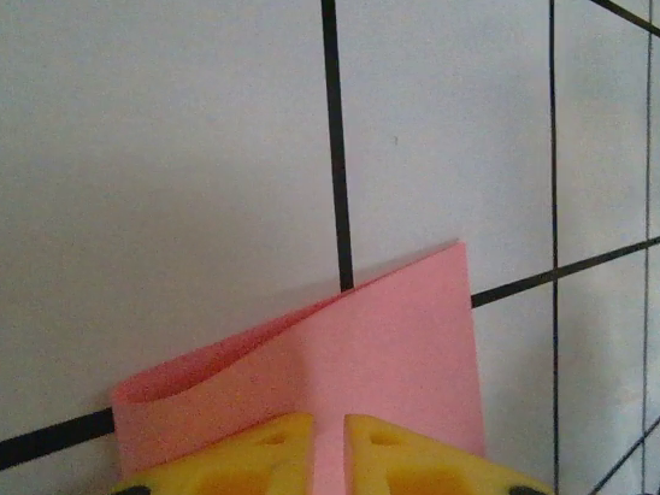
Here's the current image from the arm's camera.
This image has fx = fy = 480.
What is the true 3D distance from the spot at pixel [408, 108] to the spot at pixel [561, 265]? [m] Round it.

0.09

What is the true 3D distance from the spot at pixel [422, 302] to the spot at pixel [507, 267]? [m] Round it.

0.04

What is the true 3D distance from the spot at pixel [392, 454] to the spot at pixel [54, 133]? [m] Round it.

0.07

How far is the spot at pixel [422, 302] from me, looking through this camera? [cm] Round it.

12

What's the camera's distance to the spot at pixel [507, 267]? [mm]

147

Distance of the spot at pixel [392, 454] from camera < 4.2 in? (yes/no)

yes

